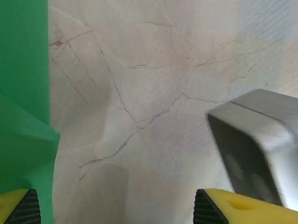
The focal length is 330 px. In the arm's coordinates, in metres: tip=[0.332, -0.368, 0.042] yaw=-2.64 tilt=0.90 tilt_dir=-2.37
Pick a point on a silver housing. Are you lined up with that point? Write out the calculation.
Silver housing: pixel (272, 143)
Spot straight below the gripper: (60, 178)
Gap right in the picture ≈ 0.025 m
Gap up in the picture ≈ 0.019 m
Picture right, in the arm's axes = (cos(yaw), sin(yaw)) = (cos(-2.64), sin(-2.64)) = (-0.877, -0.481)
Picture up, in the arm's axes = (-sin(yaw), cos(yaw)) = (0.481, -0.877)
Move = gap right · picture right + gap up · picture up = 0.025 · (-0.877, -0.481) + 0.019 · (0.481, -0.877) = (-0.013, -0.029) m
Goal = tip + move = (0.332, -0.368) + (-0.013, -0.029) = (0.319, -0.397) m
Length of the move = √((-0.013)² + (-0.029)²) = 0.032 m
Lined up (within 0.02 m)? 0.032 ≥ 0.02, so no
